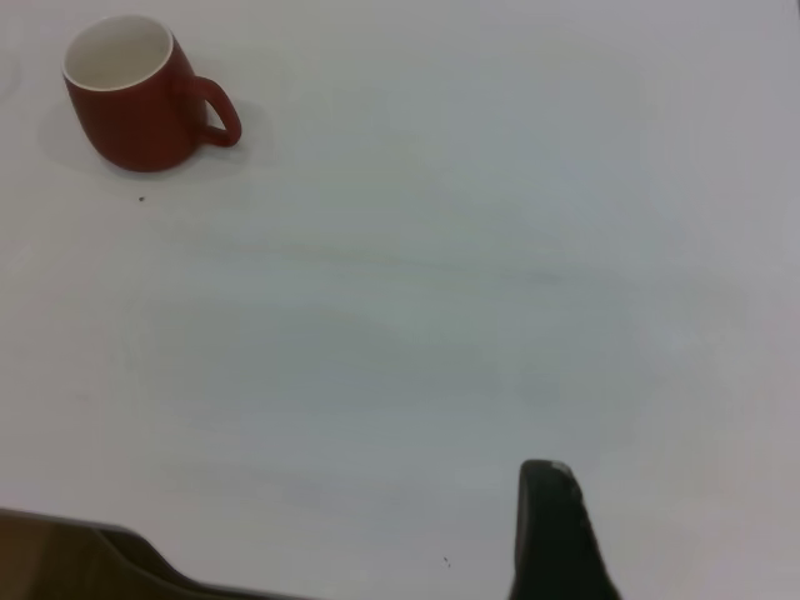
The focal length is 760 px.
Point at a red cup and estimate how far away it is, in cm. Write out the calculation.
Pixel: (138, 94)
Endpoints: (79, 119), (193, 71)
Span in pixels = √((193 − 79)² + (119 − 71)²) = 124 px
Actual span ≈ 9.2 cm
Distance from the camera = focal length × actual span ÷ span in pixels = 760 × 9.2 ÷ 124 = 56.4 cm
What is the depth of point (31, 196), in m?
0.599
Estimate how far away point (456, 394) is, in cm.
50.4
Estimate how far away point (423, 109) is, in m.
0.630
